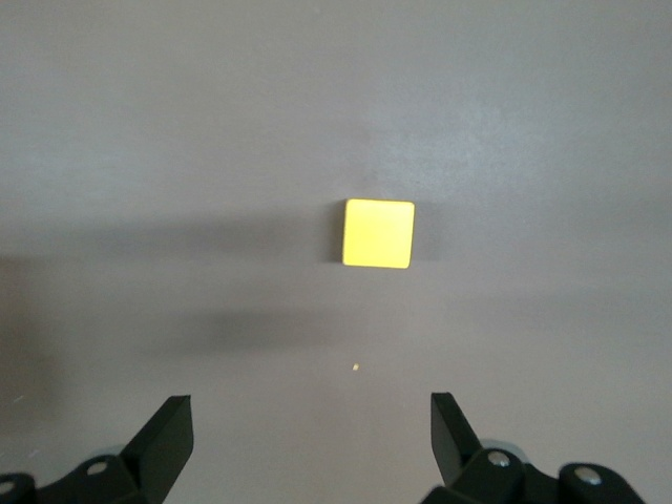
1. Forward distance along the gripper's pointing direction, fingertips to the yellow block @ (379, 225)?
Around 137mm forward.
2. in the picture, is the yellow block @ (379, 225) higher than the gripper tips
Yes.
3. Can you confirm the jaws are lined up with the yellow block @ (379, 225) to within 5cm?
no
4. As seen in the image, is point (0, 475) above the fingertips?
No.
